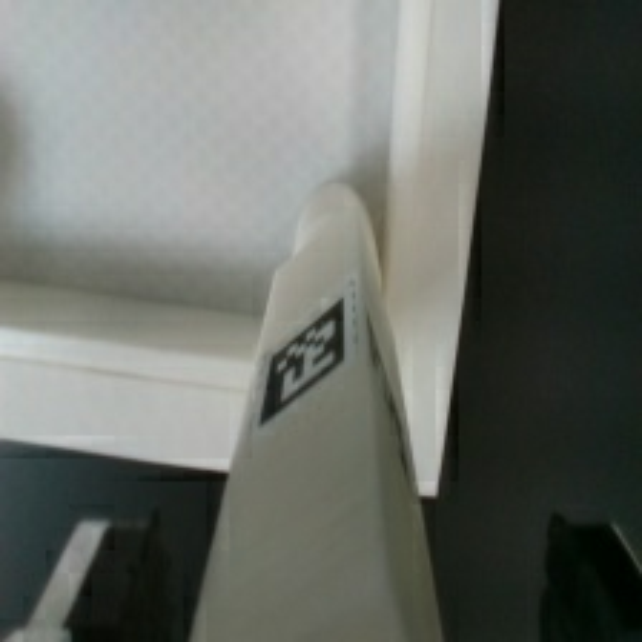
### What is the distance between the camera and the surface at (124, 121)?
18 cm.

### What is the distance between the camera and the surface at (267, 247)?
19 cm.

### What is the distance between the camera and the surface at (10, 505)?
22 cm.

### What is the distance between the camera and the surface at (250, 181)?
18 cm.

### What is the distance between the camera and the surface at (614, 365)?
20 cm.

